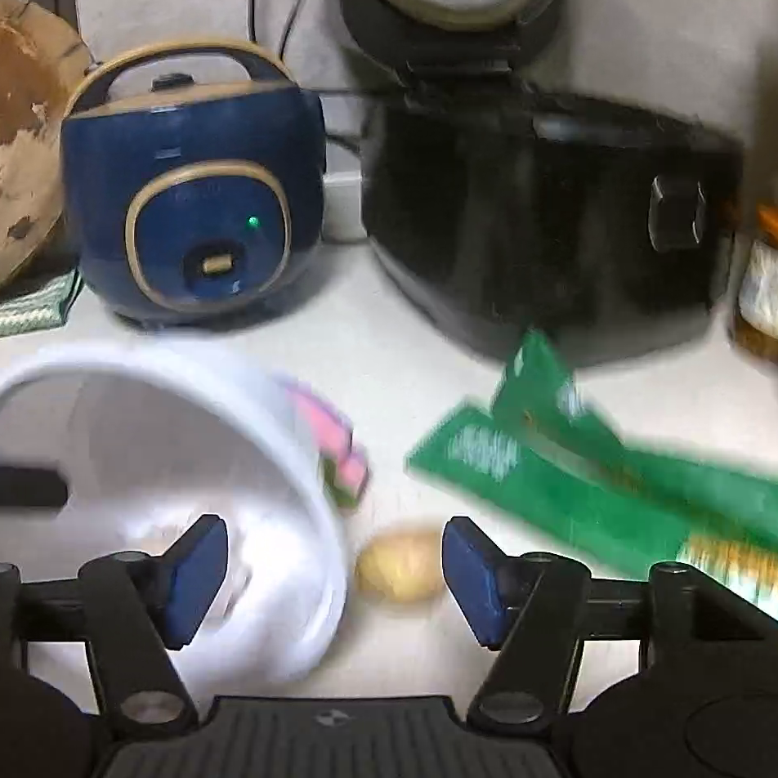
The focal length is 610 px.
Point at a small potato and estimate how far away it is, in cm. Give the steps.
Location: (399, 574)
Opposite edges: (396, 528), (401, 605)
Size in pixels = √((401 − 396)² + (605 − 528)²) = 77 px
Actual size ≈ 3.2 cm
Distance from the camera = focal length × actual size ÷ size in pixels = 610 × 3.2 ÷ 77 = 25.4 cm
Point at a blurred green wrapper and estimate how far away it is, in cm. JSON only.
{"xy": [652, 511], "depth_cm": 26.1}
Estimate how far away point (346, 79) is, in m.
0.590
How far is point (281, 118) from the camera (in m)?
0.409
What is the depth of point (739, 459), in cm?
31.1
